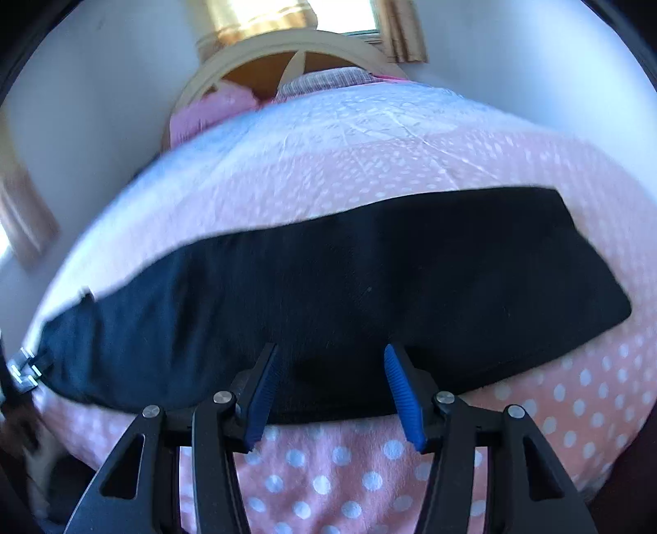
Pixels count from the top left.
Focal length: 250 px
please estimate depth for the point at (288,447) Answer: 11.3cm
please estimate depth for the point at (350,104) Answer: 65.1cm
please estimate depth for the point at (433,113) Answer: 47.2cm
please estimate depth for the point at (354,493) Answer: 9.2cm
